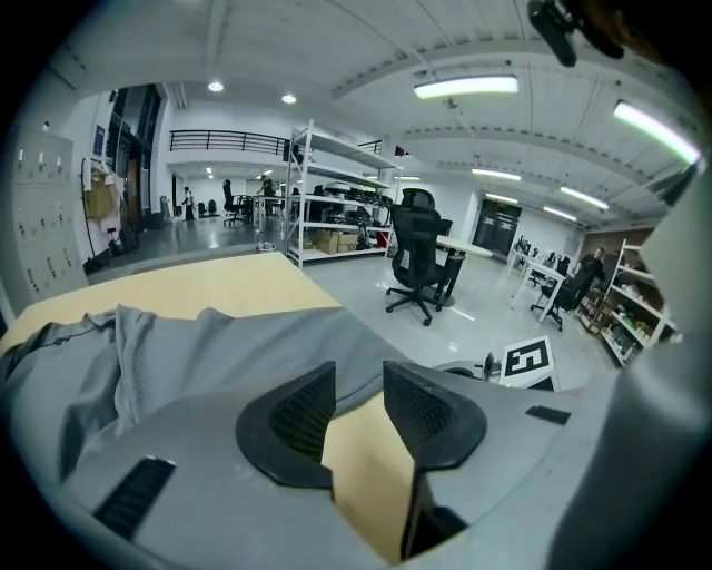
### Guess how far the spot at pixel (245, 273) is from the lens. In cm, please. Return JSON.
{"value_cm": 36.7}

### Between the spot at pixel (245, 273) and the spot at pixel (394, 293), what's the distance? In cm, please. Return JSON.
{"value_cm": 186.8}

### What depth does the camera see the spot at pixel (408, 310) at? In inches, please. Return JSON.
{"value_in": 70.3}

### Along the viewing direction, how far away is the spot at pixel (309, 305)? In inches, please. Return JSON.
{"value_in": 11.4}

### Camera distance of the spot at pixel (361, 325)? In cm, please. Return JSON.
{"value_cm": 25.5}

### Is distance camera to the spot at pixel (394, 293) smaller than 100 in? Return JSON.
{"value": true}

